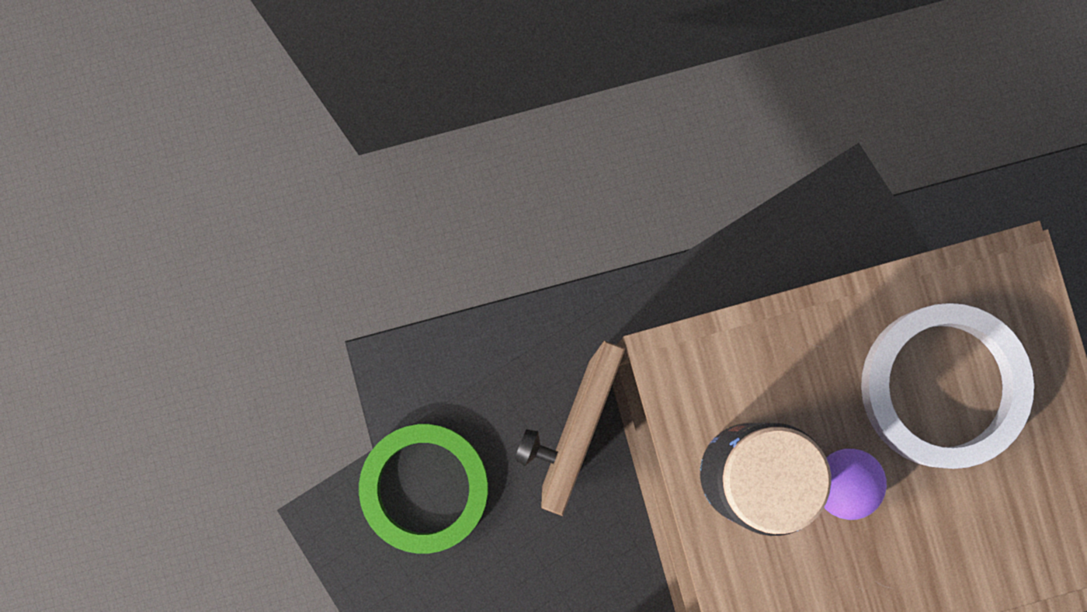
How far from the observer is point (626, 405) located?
4.447ft

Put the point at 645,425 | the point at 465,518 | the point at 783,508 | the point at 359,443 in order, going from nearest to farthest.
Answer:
the point at 783,508 → the point at 645,425 → the point at 465,518 → the point at 359,443

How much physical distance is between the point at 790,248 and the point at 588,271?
0.910m

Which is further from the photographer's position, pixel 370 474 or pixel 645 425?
pixel 370 474

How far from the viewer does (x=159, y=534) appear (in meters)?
2.251

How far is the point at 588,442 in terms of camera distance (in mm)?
1015

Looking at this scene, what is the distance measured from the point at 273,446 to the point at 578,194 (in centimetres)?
54.9

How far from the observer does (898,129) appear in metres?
2.291

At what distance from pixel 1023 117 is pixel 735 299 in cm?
108.1

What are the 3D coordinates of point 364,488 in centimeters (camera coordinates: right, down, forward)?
(-14.7, 15.0, 134.0)

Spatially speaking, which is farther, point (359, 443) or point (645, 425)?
point (359, 443)

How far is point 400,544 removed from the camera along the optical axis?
1.337m

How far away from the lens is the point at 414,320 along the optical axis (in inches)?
89.45

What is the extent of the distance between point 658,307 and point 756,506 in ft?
1.649

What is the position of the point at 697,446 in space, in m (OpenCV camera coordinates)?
(0.096, 0.087, 1.015)

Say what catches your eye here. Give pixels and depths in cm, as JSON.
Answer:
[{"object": "jar", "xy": [765, 477], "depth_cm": 88.5}]

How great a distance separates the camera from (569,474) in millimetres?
1014

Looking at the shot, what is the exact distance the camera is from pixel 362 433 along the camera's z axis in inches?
89.02
